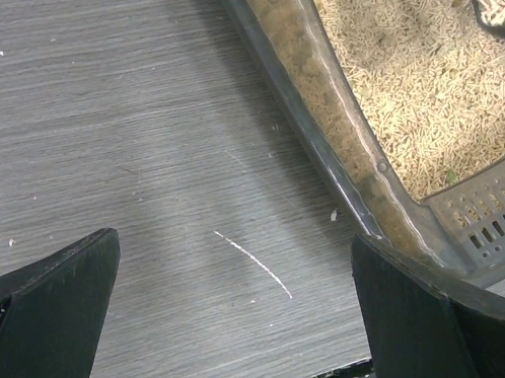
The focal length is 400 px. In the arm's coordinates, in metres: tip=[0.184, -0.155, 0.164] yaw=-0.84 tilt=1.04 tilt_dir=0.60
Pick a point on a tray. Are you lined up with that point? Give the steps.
Tray: pixel (479, 230)
Going straight down, the gripper lands at: (192, 245)
Offset right in the picture ≈ 0.177 m
Offset up in the picture ≈ 0.010 m
Picture right, in the arm's axes = (cos(yaw), sin(yaw)) = (cos(-0.84), sin(-0.84)) = (0.667, -0.745)
Picture up, in the arm's axes = (-sin(yaw), cos(yaw)) = (0.745, 0.667)
Move = offset right × picture right + offset up × picture up = 0.177 × (0.667, -0.745) + 0.010 × (0.745, 0.667) = (0.126, -0.125) m
Goal = tip + move = (0.184, -0.155) + (0.126, -0.125) = (0.310, -0.280) m
Distance to move = √(0.126² + (-0.125)²) = 0.177 m
Lined up (within 0.02 m)? 0.177 ≥ 0.02, so no
